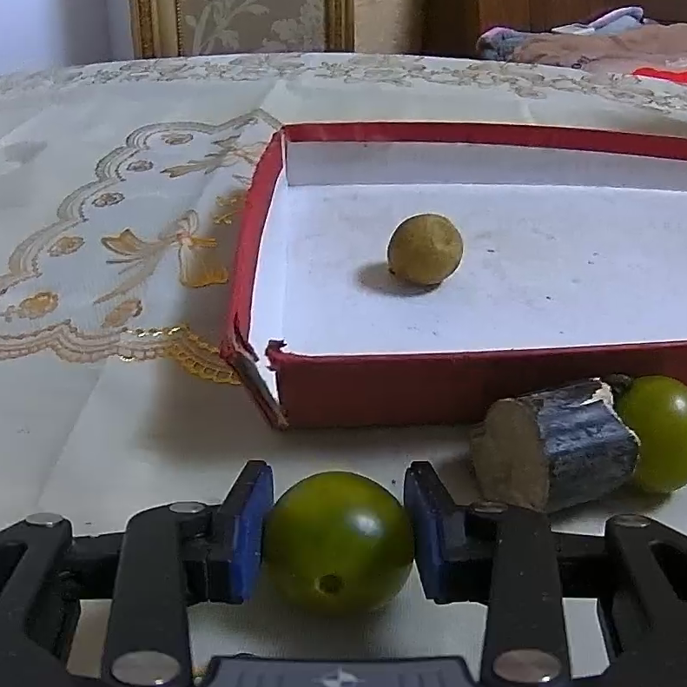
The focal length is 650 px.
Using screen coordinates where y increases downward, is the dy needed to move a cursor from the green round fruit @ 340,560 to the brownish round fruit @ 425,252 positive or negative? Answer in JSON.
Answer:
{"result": "negative"}
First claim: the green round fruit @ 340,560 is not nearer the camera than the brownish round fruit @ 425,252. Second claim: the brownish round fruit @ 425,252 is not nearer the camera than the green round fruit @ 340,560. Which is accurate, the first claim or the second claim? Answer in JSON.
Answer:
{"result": "the second claim"}
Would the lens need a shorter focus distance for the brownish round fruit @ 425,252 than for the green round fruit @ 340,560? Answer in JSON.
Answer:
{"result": "no"}
